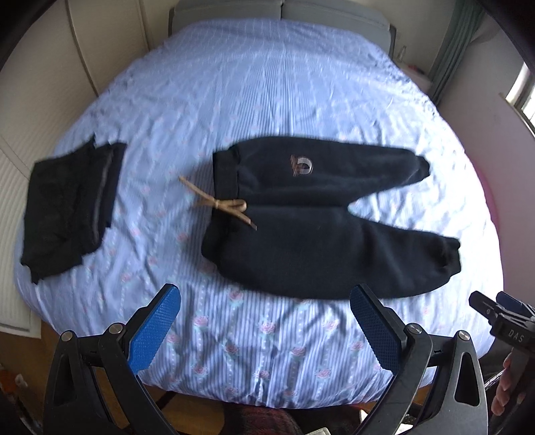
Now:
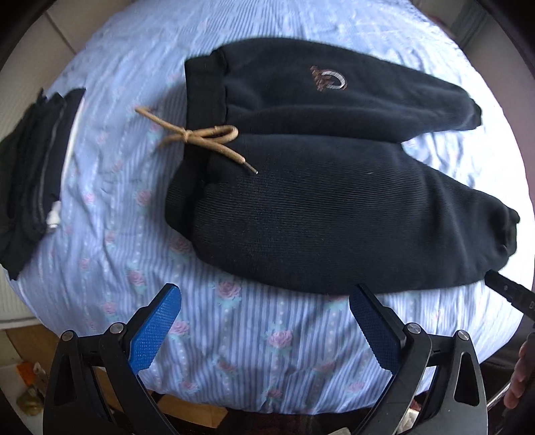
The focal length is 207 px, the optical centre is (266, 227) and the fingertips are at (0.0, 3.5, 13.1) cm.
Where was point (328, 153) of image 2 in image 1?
[295, 217]
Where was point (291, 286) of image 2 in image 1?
[273, 291]
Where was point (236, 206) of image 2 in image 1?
[245, 245]
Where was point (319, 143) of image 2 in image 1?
[291, 211]
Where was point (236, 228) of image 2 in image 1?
[245, 257]
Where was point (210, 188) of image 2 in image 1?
[231, 235]
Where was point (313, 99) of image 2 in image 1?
[289, 182]
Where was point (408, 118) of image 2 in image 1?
[350, 190]
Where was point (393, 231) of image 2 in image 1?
[335, 261]
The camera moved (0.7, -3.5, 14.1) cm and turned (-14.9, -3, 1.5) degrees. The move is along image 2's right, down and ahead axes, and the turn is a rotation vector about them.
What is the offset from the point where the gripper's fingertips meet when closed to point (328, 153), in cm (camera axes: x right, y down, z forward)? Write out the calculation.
Match in image 1: (295, 217)
Lens distortion: too large to triangulate
Depth by eye ≈ 16.6 cm
Right of the camera ≈ 5.4 cm
Down from the camera ≈ -6.4 cm
Offset = (right, down, depth) - fingertips = (5.4, -6.4, 16.6) - (0.0, 3.5, 13.1) = (5.4, -9.9, 3.5) cm
Would the fingertips close on that exact spot? no
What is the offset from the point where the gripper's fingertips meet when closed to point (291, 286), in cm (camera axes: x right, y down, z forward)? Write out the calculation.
Match in image 1: (273, 291)
Lens distortion: small
Without the rotation = (273, 291) rotated by (14.9, 3, -1.5) degrees = (284, 235)
Disparity in y = 235 - 286 = -51 px
Pixels from centre = 235 - 227 = 8 px
Depth = (focal length · move down - pixels from centre · move ahead) / disparity = (207 · (-3.5) - 8 · 14.1) / (-51) = (-724.5 - 112.8) / (-51) = -837.3 / (-51) = 16.4 cm
Right of the camera ≈ 2.1 cm
Down from the camera ≈ 4.9 cm
Offset = (right, down, depth) - fingertips = (2.1, 4.9, 16.4) - (0.0, 3.5, 13.1) = (2.1, 1.4, 3.3) cm
Would the fingertips close on that exact spot? no
